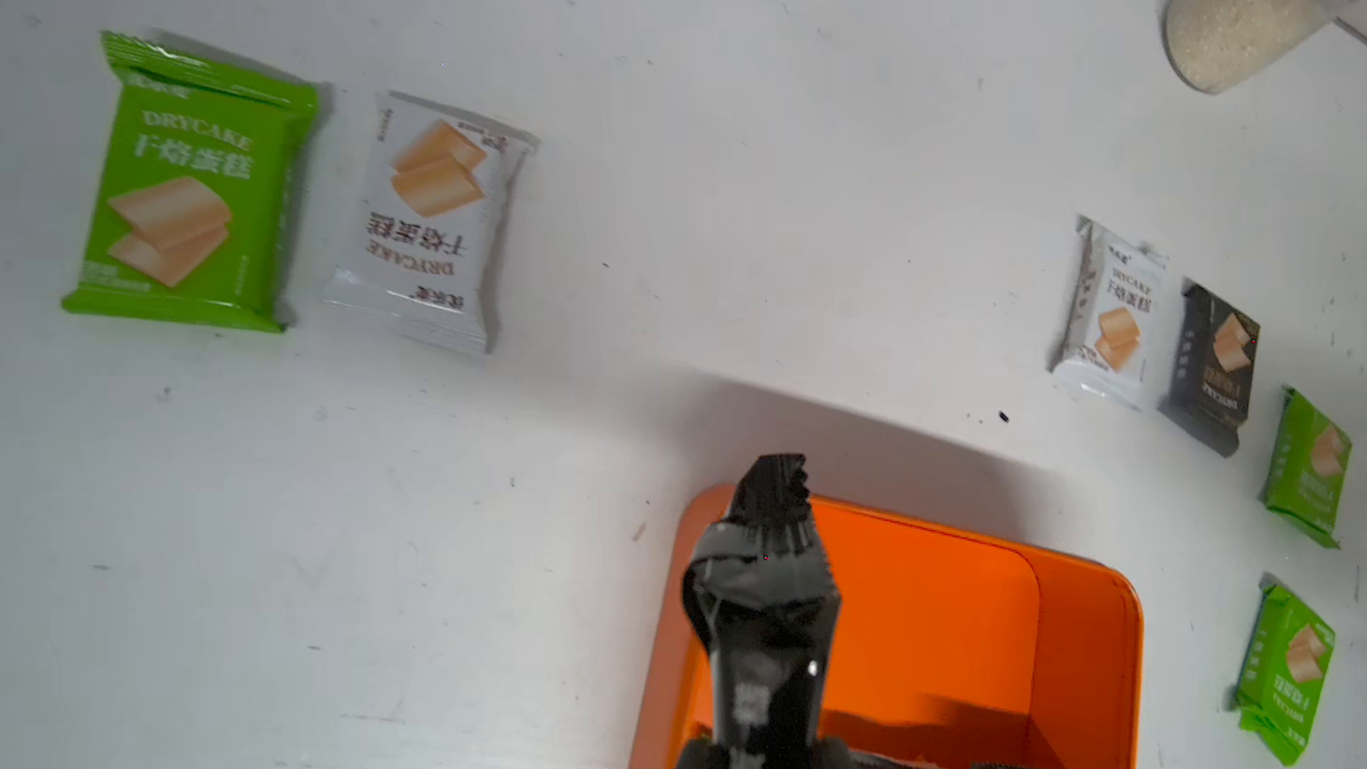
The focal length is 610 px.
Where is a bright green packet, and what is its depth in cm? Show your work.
Position in the image: (210, 129)
Opposite edges: (173, 320), (211, 61)
Apparent size = √((211 − 173)² + (320 − 61)²) = 262 px
Real size ≈ 8.1 cm
Depth = focal length × real size ÷ apparent size = 610 × 8.1 ÷ 262 = 18.9 cm
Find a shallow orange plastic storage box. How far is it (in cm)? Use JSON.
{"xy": [990, 636], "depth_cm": 29.0}
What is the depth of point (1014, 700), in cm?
29.1
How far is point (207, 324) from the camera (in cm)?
19.8
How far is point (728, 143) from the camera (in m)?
0.272
